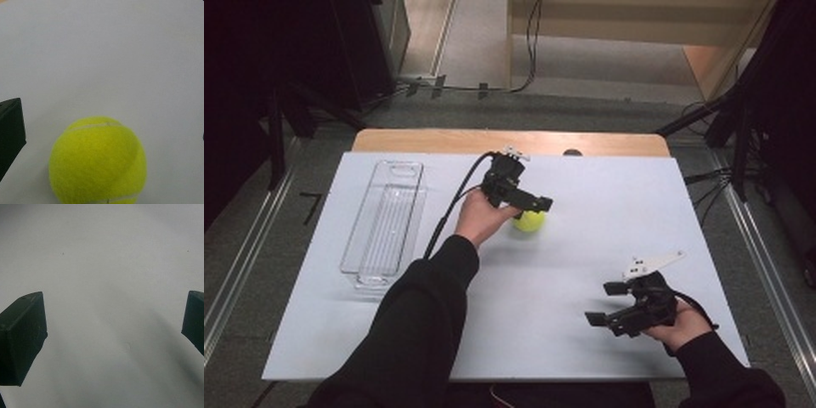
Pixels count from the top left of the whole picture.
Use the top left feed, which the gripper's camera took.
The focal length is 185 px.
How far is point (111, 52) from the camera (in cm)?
22.3
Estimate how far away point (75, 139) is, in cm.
10.8
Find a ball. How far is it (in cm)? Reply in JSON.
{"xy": [97, 161], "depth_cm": 9.8}
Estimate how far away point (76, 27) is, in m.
0.225
